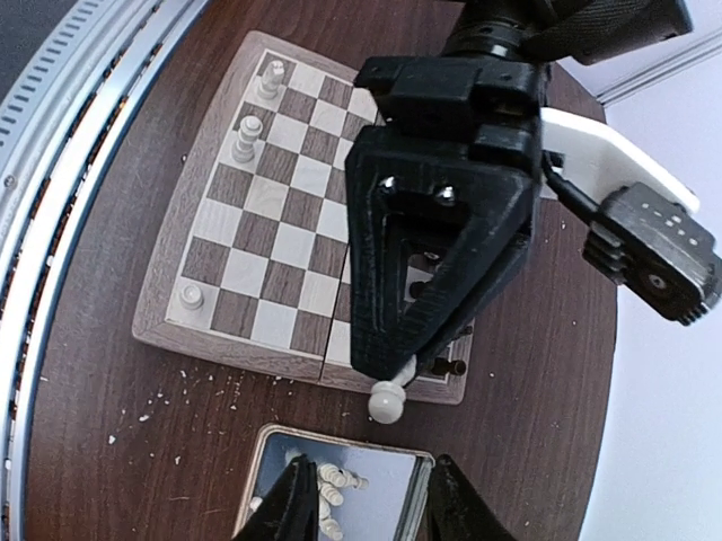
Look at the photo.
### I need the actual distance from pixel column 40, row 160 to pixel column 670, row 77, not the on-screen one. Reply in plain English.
Looks like 98.9 cm.

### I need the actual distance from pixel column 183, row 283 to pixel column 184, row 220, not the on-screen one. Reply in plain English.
Looks like 4.6 cm.

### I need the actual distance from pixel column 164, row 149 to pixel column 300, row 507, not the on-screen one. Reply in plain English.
Looks like 29.3 cm.

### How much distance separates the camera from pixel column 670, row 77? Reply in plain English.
It's about 54.3 cm away.

